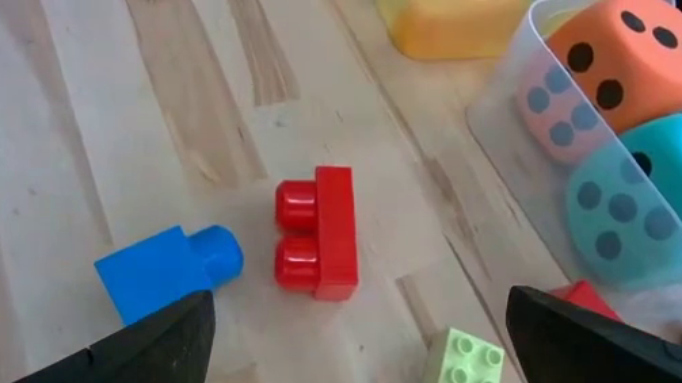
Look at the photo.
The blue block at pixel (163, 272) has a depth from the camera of 0.19 m.
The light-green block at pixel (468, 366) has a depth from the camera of 0.22 m.
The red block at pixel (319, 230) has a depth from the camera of 0.21 m.
